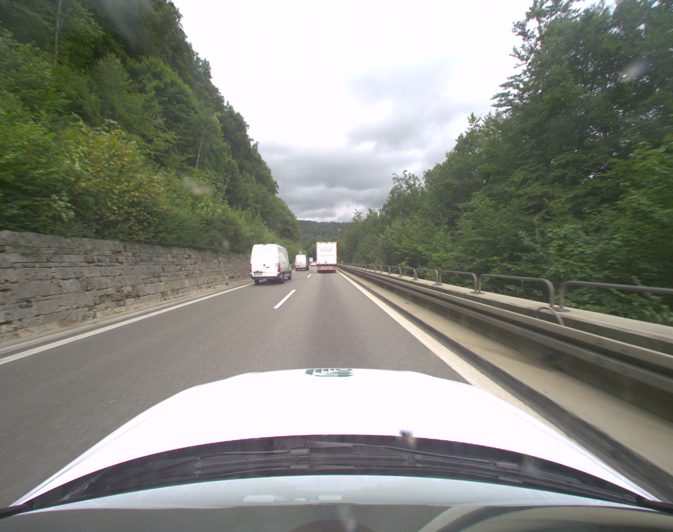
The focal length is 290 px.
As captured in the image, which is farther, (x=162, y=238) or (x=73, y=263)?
(x=162, y=238)

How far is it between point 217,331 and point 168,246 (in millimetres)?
8152

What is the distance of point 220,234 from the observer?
18.9m

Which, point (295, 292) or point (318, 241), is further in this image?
point (318, 241)

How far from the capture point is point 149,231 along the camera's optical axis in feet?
35.6

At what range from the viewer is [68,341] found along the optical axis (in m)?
5.51

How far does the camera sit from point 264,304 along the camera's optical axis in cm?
1032

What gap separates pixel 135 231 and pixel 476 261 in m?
15.6

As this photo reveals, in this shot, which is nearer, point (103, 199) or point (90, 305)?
point (90, 305)

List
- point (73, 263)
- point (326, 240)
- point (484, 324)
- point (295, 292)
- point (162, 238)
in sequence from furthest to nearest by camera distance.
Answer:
point (326, 240), point (295, 292), point (162, 238), point (73, 263), point (484, 324)

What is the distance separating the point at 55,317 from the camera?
653 centimetres

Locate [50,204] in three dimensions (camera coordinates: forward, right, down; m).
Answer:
(6.97, -7.24, -1.53)

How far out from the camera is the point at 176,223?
12.4m

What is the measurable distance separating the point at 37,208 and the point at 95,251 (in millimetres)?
1797

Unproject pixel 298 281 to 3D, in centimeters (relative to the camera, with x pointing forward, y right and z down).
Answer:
(2238, -297, 116)

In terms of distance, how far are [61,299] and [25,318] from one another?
0.99m

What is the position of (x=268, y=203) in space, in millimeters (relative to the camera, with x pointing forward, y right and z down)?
(77576, -18746, -16781)

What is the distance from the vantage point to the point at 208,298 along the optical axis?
1209 cm

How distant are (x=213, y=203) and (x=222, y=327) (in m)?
14.1

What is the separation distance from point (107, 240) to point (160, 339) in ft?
18.8

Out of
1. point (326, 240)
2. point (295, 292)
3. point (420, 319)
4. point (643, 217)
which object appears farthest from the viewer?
point (326, 240)

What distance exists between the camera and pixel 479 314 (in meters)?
5.37

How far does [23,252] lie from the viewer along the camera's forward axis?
20.3ft
